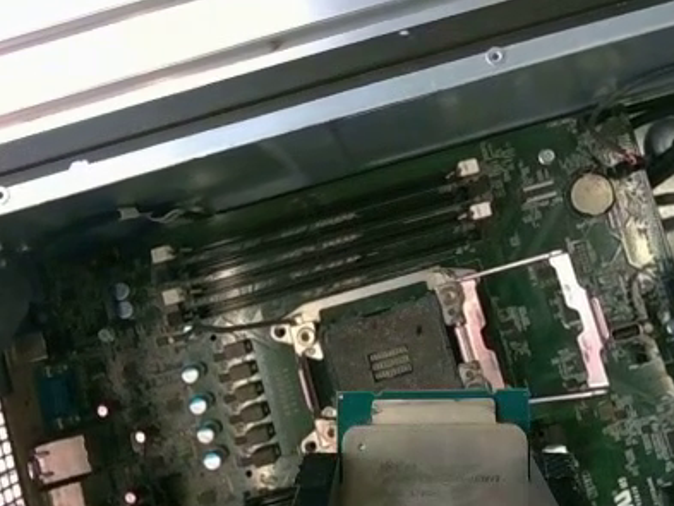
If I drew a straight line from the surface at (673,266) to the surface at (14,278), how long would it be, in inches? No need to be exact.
11
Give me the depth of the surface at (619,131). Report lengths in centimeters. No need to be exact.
32
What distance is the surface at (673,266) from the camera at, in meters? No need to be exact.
0.31
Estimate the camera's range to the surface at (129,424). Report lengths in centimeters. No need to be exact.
34
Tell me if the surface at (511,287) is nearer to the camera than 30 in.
yep
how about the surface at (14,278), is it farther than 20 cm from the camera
yep
